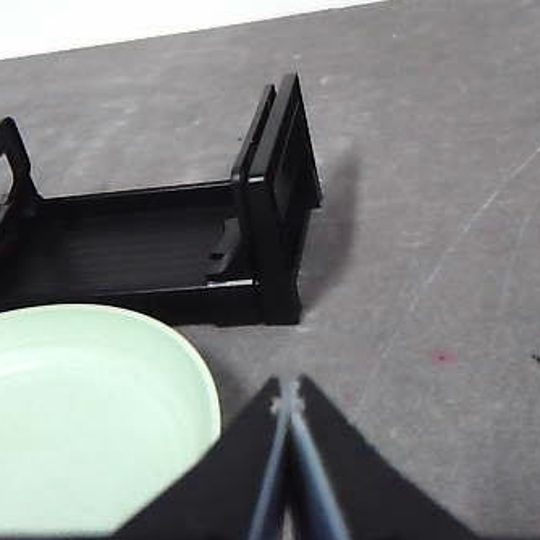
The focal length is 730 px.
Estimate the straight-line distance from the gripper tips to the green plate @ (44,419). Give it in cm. 22.0 cm.
